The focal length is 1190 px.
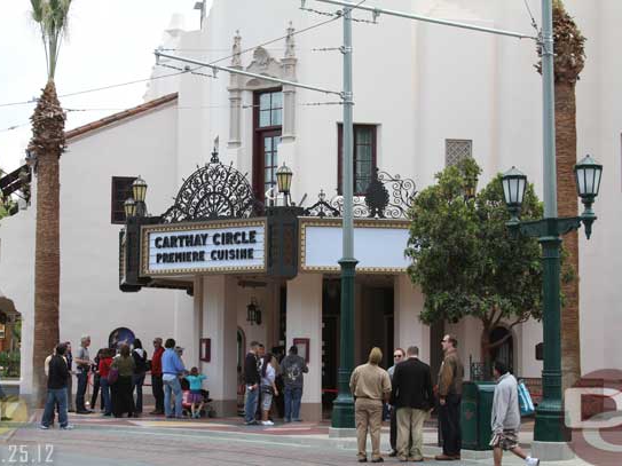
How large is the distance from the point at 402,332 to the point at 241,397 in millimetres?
6757

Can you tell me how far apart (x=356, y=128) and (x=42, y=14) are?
9.52m

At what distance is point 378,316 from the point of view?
116 feet

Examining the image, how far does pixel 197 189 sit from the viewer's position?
94.7 feet

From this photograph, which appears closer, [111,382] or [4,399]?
[4,399]

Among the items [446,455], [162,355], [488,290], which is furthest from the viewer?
[162,355]

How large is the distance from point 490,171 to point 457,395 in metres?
12.1

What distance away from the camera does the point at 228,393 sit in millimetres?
30174

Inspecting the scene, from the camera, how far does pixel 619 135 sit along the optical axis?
94.7 ft

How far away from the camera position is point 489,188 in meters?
25.2

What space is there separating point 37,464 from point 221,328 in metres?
13.9

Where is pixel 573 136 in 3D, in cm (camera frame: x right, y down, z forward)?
(546, -200, 2480)

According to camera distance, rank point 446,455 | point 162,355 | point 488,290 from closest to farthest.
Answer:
point 446,455 → point 488,290 → point 162,355

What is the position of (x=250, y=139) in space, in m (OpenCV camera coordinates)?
(-1.61, -2.49, 31.69)

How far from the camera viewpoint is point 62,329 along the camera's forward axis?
3700cm

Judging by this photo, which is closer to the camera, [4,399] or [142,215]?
[4,399]

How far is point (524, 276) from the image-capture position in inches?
978

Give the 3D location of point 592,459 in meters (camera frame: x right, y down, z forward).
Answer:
(4.39, 3.53, 18.56)

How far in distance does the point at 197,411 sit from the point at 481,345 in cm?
722

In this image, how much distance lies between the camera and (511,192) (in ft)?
64.0

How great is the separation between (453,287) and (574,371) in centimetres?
301

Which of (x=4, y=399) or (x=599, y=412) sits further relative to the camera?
(x=599, y=412)

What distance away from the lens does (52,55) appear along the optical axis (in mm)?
32840
